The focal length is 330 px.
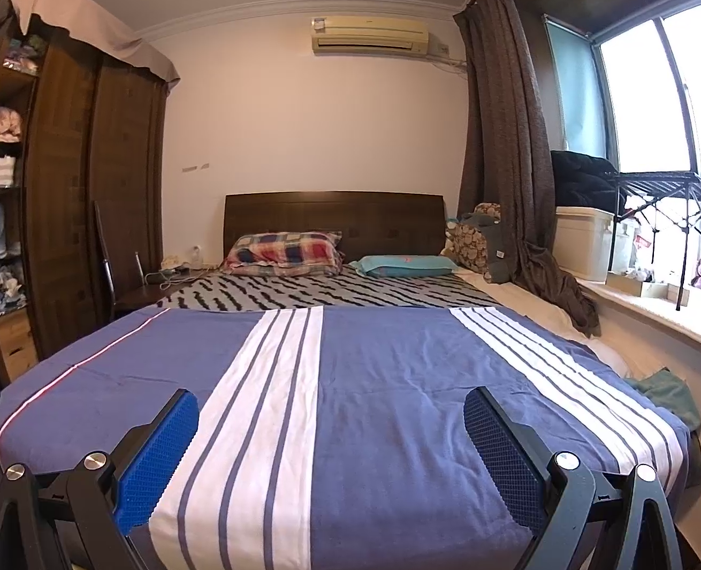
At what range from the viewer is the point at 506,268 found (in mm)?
1642

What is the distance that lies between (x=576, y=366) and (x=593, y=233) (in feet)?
2.573

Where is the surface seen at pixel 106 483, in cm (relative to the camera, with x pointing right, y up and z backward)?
(-6.0, -4.9, -5.4)

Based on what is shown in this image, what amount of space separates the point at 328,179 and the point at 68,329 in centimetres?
185.4

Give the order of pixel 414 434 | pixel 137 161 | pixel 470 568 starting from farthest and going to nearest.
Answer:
1. pixel 137 161
2. pixel 414 434
3. pixel 470 568

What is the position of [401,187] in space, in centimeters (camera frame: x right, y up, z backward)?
(35.0, 66.6, -217.7)

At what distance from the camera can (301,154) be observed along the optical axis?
2.120m

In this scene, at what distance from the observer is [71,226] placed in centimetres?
125.6

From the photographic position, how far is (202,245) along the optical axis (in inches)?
86.70

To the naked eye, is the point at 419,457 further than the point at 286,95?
No

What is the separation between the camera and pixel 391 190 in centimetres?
217.8

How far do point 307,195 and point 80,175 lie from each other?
1.437 meters

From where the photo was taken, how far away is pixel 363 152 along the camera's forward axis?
6.981 feet

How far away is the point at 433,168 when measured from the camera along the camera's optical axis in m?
2.154

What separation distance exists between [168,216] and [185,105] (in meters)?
0.874

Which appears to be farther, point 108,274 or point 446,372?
point 108,274

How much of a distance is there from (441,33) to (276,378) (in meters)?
2.618

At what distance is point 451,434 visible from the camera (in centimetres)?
44.2

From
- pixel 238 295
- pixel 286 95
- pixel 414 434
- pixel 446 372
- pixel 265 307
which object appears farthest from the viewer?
pixel 286 95

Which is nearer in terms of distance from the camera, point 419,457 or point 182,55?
point 419,457

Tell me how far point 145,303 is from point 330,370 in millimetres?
1310

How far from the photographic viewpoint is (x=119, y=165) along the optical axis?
1.598 metres

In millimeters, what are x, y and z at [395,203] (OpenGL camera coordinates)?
(300, 540, -2140)
